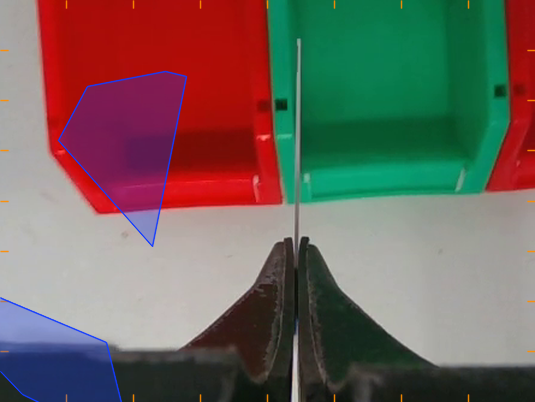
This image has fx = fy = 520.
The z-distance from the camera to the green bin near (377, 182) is 308 millimetres.
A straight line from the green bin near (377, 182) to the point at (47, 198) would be 227 millimetres long.
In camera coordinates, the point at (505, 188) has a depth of 301 millimetres.
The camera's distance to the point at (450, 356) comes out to 350 millimetres.
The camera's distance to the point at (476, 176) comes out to 295 millimetres.
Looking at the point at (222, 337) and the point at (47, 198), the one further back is the point at (47, 198).
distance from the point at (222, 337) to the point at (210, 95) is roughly 284 millimetres
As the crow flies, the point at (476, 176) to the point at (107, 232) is 247 millimetres.
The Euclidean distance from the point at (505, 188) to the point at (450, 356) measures 126 millimetres.
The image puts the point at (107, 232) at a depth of 368 millimetres.
